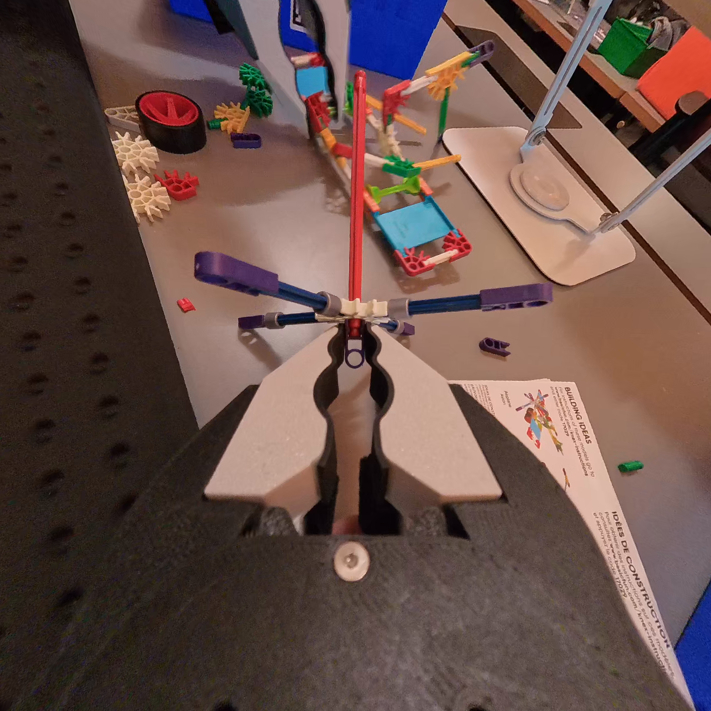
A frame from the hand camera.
<question>What's the straight distance from the surface at [13, 192] over to the surface at [169, 277]?
(a) 81 millimeters
(b) 44 millimeters</question>
<answer>a</answer>
<question>Checking: how far is the surface at [129, 336] from the surface at [222, 630]?
(a) 85 millimeters
(b) 148 millimeters
(c) 449 millimeters
(d) 258 millimeters</question>
<answer>b</answer>
<question>If I drew a straight line from the surface at [352, 681] to the surface at [583, 6], how long would it be?
(a) 3995 millimeters
(b) 2702 millimeters
(c) 1827 millimeters
(d) 1236 millimeters</question>
<answer>b</answer>
<question>Say which is more distant from the camera: the surface at [169, 277] or the surface at [129, 336].
(a) the surface at [129, 336]
(b) the surface at [169, 277]</question>
<answer>b</answer>
